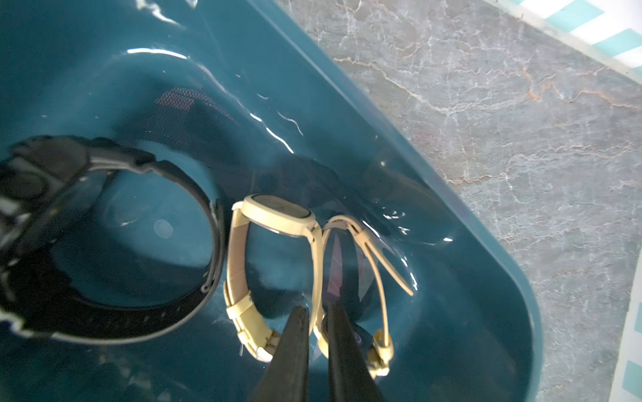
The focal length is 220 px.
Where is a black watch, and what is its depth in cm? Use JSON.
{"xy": [50, 190], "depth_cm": 7.5}
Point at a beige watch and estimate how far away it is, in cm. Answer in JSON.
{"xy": [268, 211], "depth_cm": 9.5}
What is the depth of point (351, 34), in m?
0.136
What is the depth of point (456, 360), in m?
0.114
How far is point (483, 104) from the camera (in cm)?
15.9
